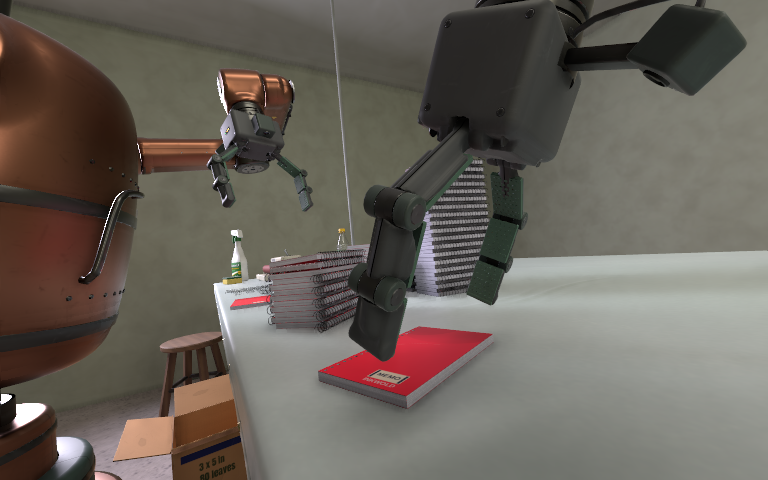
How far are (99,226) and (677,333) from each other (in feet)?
2.28

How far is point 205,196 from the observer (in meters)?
2.50

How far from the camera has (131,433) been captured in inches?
40.60

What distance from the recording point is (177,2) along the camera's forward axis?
214.1 cm

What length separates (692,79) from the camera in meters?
0.12

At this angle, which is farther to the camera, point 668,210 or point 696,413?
point 668,210

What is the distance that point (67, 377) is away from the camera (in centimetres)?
202.8

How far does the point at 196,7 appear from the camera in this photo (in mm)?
2196

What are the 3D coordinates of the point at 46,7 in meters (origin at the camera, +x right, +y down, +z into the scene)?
(-2.286, -1.575, 2.086)

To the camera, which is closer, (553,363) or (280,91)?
(553,363)

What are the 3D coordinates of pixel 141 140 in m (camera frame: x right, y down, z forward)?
(-0.595, -0.244, 0.756)

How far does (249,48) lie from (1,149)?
286.7 centimetres

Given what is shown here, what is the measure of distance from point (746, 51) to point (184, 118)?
4.07 meters

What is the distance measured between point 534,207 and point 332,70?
2.61 m

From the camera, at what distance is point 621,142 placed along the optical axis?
8.914 ft

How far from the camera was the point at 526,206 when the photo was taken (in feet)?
11.68

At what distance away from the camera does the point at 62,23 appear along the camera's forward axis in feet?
7.06

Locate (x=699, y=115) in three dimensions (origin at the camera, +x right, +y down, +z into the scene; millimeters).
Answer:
(2339, -923, 2283)

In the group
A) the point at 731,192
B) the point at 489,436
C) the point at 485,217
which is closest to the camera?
the point at 489,436

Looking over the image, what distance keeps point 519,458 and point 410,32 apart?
123.96 inches

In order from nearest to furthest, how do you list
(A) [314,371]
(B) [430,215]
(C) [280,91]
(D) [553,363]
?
(D) [553,363] → (A) [314,371] → (B) [430,215] → (C) [280,91]

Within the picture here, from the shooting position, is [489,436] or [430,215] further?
[430,215]

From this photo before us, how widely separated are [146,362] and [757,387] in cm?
293.8
